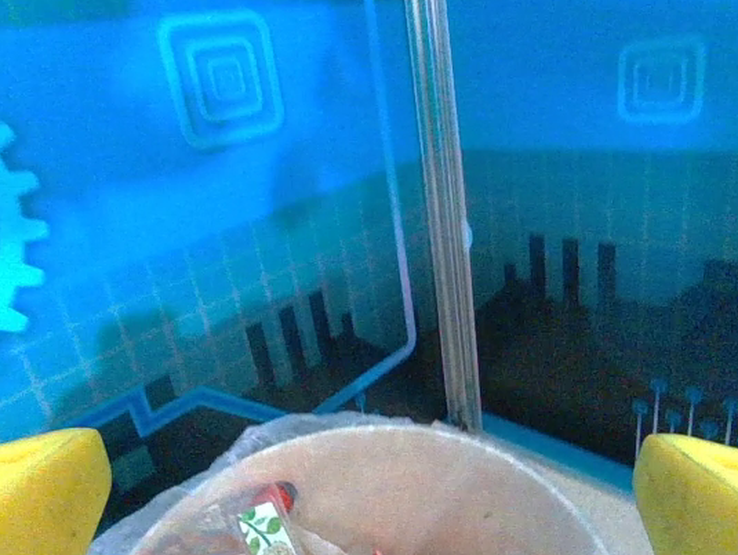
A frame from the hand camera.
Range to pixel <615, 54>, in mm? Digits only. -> 525
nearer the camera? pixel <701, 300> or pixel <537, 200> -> pixel <701, 300>
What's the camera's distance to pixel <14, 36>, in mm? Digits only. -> 366
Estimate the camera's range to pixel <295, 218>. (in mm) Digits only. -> 573
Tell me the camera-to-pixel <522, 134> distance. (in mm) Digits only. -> 628
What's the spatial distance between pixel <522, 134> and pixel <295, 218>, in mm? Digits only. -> 284
